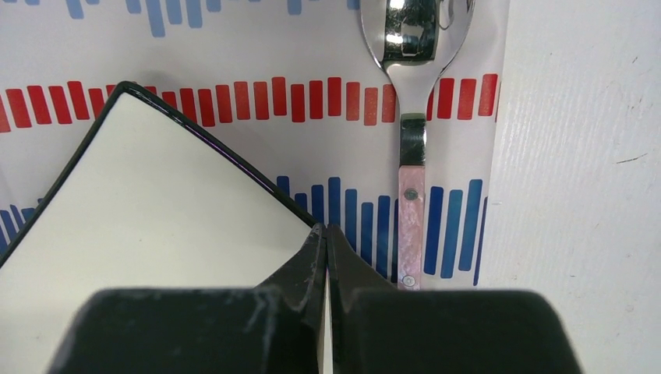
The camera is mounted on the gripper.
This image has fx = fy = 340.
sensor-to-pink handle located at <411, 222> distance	17.2 cm
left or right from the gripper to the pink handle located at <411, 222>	right
